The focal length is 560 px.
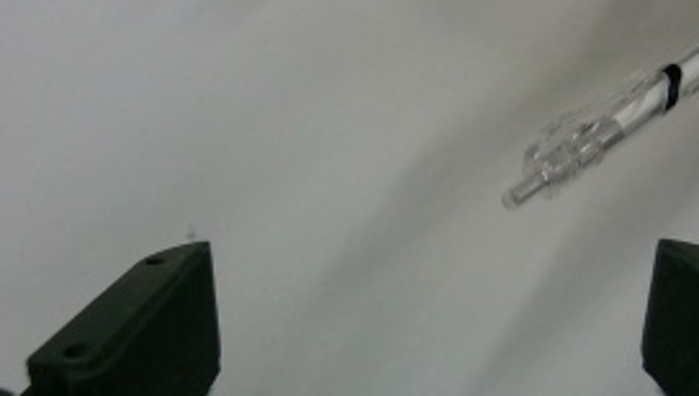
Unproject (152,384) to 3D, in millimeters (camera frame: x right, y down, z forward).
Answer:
(-27, 25, 76)

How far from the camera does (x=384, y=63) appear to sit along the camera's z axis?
0.248 meters

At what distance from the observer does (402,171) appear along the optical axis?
0.739 ft

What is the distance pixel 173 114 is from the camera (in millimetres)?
241

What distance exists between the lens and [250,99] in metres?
0.243

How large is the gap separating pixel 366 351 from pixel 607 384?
8.6 cm

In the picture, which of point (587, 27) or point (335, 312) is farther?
point (587, 27)

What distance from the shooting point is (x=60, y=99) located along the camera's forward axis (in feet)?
0.810

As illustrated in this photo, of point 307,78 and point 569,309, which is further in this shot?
point 307,78

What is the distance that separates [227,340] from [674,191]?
18.3cm

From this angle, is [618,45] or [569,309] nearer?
[569,309]

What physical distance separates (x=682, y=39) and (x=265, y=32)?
18.8 cm

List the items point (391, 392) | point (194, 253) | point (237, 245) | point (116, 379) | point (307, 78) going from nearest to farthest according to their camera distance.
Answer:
point (116, 379) → point (194, 253) → point (391, 392) → point (237, 245) → point (307, 78)

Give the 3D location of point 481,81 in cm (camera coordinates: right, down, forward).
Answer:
(5.8, -5.1, 24.2)

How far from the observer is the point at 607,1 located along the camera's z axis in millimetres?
257

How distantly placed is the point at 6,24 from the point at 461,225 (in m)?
0.222

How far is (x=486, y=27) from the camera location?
10.01 inches

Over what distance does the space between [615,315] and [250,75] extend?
17.7cm

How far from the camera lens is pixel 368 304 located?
0.664 ft

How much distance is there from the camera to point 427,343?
0.642ft

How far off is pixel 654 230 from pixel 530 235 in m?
0.049

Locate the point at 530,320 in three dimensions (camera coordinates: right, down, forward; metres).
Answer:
(0.066, 0.044, 0.197)

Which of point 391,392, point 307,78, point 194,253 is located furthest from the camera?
point 307,78
